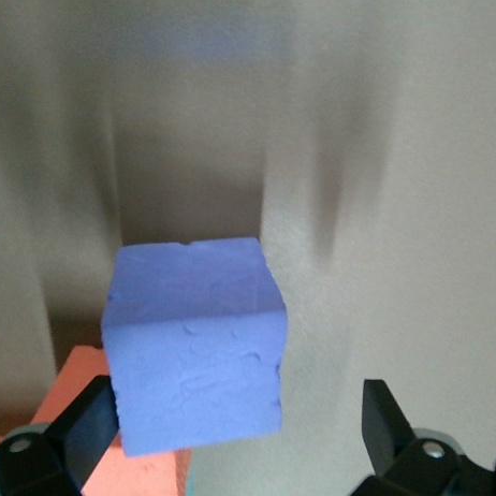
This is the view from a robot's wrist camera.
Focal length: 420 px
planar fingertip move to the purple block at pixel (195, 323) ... 0.4 inches to the left; 1.6 inches up
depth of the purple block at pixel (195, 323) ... 5.0 inches
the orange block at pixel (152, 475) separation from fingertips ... 1.9 inches
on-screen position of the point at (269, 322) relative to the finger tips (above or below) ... above
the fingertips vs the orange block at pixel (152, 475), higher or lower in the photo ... higher
